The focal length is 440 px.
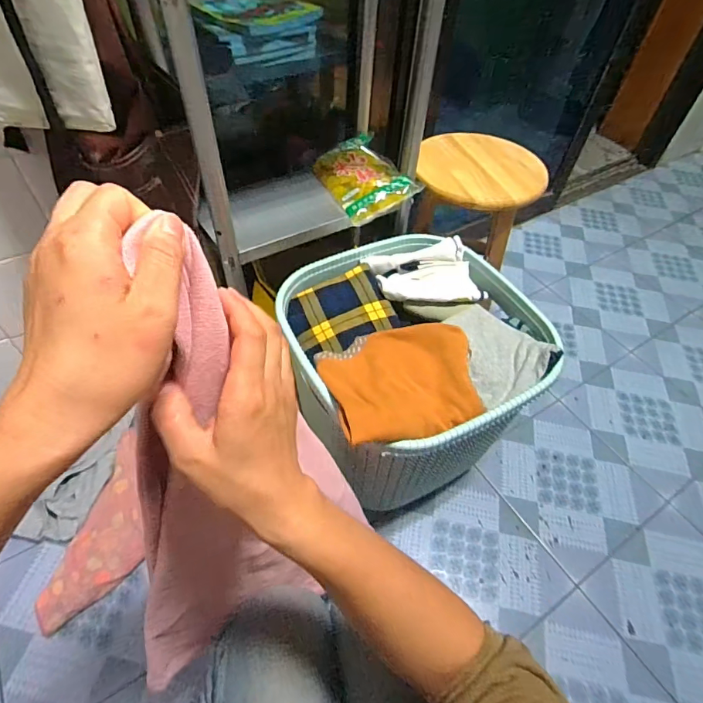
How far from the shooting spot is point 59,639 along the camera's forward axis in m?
0.726

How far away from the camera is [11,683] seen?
688 millimetres

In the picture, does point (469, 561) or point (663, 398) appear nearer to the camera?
point (469, 561)

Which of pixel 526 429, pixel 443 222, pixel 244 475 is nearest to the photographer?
pixel 244 475

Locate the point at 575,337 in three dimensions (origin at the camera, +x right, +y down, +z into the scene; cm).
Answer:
(61.7, -3.7, 120.2)

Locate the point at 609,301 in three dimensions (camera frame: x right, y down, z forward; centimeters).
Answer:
(76.2, -14.7, 128.9)

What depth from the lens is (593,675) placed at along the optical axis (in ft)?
2.412

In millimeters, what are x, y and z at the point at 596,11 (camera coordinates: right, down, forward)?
(646, -899, 1156)

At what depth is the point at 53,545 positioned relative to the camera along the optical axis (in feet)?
2.612

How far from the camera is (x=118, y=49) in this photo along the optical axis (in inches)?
21.36

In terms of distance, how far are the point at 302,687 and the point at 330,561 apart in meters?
0.220

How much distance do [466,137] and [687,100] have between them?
1269 mm

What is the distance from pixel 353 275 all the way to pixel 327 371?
209mm

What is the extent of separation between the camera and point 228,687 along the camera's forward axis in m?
0.420

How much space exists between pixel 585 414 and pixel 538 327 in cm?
44.3

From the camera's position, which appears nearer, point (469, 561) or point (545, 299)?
point (469, 561)

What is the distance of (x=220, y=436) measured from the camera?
0.840ft

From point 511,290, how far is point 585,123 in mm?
866

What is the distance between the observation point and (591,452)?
99.0 centimetres

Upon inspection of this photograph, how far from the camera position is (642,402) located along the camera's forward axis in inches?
42.97

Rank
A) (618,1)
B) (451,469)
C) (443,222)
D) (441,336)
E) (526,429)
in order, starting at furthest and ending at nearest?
(443,222)
(618,1)
(526,429)
(451,469)
(441,336)

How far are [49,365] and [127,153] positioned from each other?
20.51 inches

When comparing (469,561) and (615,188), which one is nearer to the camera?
(469,561)
